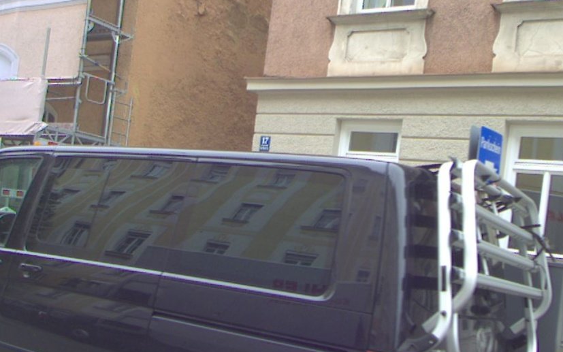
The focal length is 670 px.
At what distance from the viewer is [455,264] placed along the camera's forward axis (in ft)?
8.84

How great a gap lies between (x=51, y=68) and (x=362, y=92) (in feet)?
19.4

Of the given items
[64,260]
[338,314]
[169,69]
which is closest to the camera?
[338,314]

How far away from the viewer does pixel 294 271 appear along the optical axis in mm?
2806

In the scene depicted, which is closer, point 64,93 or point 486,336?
point 486,336

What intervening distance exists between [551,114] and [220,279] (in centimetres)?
702

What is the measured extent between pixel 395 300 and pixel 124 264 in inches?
58.5

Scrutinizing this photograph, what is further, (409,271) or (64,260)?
(64,260)

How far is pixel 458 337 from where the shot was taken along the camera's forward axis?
2608 millimetres

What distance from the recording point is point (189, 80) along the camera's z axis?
48.2ft

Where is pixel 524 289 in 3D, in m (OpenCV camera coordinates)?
(1.36, 0.62, 3.72)

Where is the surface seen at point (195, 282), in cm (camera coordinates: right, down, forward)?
(-40, 47, 307)

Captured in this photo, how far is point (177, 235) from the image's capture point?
11.1 ft

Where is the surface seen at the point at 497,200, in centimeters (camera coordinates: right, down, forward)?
(113, 13, 351)

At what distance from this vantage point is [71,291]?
355cm

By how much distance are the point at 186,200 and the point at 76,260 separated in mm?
754

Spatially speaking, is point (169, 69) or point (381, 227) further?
point (169, 69)

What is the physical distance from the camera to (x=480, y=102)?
30.8ft

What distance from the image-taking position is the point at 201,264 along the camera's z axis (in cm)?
311

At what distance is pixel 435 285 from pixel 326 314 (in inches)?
18.4

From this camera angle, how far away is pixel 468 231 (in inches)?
105

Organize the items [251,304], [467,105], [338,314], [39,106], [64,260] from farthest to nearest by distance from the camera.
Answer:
1. [39,106]
2. [467,105]
3. [64,260]
4. [251,304]
5. [338,314]

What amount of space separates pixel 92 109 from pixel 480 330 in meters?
12.0
